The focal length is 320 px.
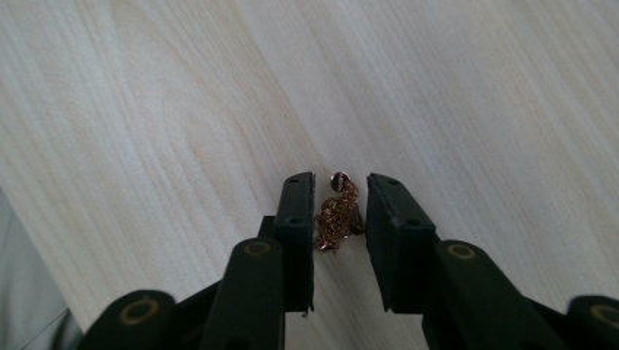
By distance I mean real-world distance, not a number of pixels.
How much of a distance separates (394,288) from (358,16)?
0.310 feet

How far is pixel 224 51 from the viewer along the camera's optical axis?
0.115m

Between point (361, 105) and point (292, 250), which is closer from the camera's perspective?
point (292, 250)

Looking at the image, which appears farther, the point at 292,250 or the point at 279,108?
the point at 279,108

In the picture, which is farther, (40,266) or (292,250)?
(40,266)

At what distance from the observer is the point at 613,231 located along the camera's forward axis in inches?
4.66

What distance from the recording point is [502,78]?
11.7 cm

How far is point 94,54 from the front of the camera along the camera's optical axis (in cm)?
11.4

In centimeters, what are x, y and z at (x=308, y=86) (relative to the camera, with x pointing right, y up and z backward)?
(0.0, 3.2, -11.6)

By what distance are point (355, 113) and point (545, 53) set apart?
0.074 meters

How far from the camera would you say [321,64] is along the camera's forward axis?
0.381 ft

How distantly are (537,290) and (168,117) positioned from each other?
0.151 meters

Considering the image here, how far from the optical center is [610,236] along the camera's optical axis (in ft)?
0.388

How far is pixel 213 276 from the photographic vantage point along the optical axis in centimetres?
11.6

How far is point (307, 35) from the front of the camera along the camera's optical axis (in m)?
0.116

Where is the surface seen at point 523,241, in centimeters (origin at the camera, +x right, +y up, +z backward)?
(8.0, -2.5, -11.8)

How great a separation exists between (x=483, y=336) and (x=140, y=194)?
112 mm

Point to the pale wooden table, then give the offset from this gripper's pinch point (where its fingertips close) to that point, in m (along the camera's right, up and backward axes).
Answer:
(181, 110), offset (-0.055, 0.030, -0.003)
